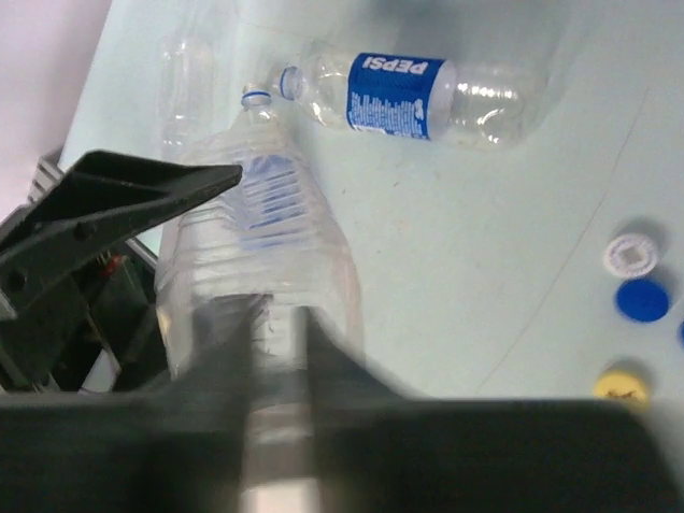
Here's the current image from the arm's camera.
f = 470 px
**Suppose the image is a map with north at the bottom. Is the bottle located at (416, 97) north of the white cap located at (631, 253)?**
no

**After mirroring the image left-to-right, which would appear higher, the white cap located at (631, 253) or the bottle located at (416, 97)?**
the bottle

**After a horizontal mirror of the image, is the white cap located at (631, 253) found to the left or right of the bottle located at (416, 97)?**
left

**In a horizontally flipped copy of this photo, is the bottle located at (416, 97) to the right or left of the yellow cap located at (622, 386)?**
right

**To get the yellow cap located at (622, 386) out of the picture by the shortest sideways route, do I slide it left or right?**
right

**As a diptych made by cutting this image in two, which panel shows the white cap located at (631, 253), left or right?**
right

